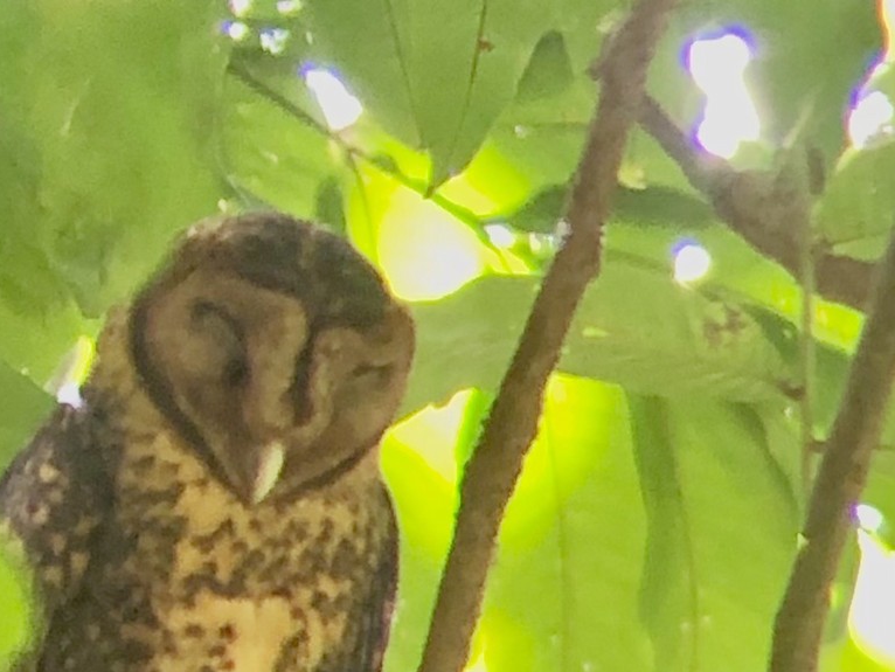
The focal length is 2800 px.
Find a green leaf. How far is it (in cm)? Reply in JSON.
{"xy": [602, 337], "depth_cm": 92.8}
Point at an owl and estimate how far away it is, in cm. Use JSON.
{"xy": [210, 583], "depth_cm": 109.2}
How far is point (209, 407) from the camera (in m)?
1.090
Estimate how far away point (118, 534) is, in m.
1.085
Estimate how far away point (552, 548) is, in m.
1.064
